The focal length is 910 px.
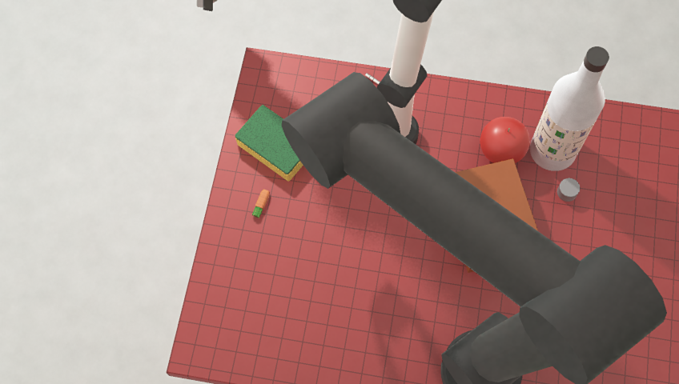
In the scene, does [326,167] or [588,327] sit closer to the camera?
[588,327]

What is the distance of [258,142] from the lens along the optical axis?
1.467 m

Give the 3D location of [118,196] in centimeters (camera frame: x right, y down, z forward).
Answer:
(-53.3, 1.1, 220.4)

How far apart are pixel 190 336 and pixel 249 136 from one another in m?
0.331

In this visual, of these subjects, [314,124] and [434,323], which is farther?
[434,323]

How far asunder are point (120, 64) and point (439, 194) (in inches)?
63.79

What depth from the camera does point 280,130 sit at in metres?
1.475

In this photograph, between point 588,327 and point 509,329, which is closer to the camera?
point 588,327

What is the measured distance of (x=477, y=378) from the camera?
1.211 metres

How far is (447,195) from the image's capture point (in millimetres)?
893

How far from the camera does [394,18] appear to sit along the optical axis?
237.1 cm

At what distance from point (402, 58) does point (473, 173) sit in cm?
27.2

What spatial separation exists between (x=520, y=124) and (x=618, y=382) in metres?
0.419

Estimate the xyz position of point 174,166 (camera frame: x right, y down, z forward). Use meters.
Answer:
(-0.404, -0.064, 2.231)

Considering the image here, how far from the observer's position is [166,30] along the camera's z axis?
7.787ft

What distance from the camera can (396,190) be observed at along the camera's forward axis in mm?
919

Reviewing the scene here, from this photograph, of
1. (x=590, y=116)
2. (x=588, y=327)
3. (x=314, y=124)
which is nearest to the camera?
(x=588, y=327)

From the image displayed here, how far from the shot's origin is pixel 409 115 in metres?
1.401

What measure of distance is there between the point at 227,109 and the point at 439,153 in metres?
0.920

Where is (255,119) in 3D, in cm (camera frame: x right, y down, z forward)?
(-13.6, -11.8, 148.3)

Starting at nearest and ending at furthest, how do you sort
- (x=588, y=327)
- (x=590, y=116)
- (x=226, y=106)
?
1. (x=588, y=327)
2. (x=590, y=116)
3. (x=226, y=106)

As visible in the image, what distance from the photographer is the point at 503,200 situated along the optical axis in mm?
1395

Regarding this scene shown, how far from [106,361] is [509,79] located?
1.187 metres
